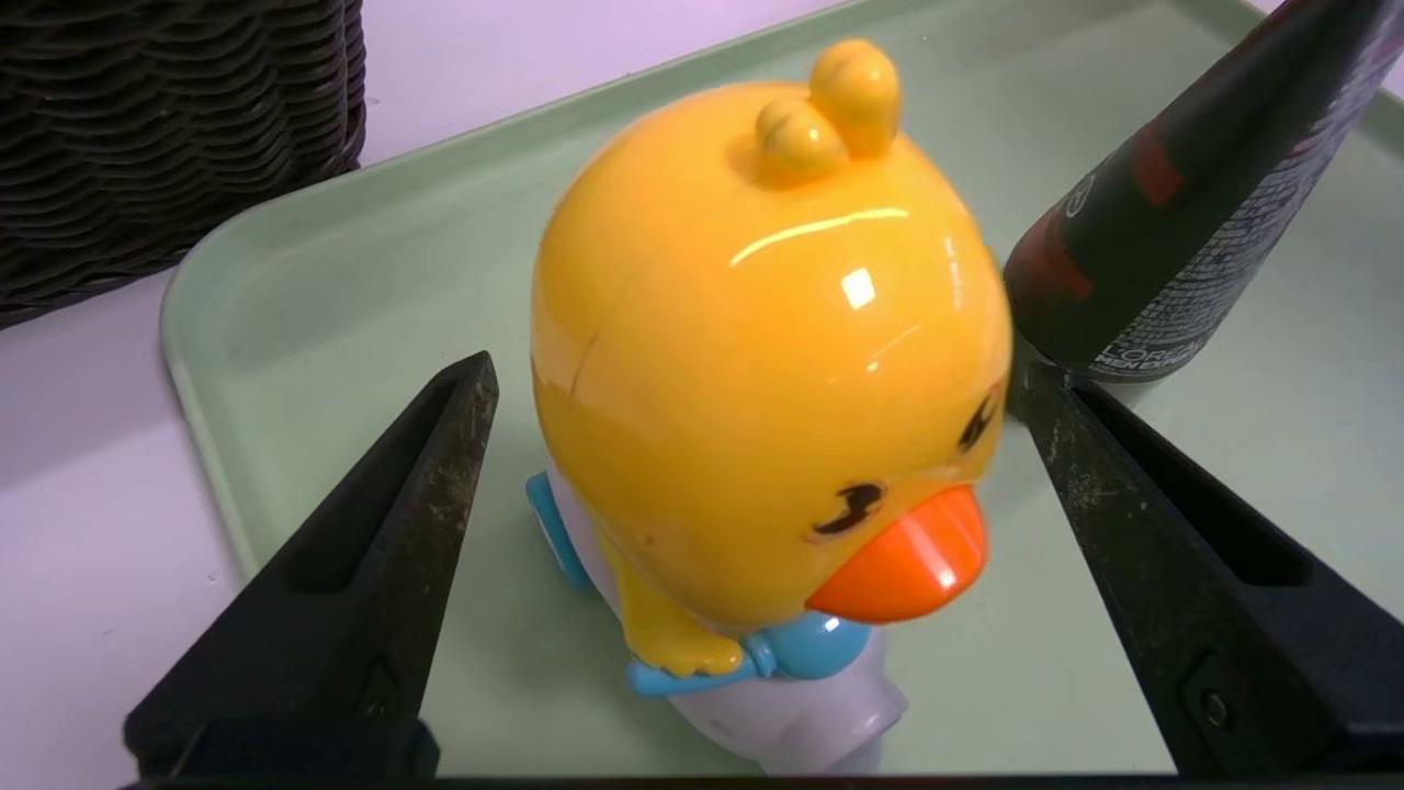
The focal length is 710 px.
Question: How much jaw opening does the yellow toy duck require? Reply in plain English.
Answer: The width across the yellow toy duck works out to 47 mm.

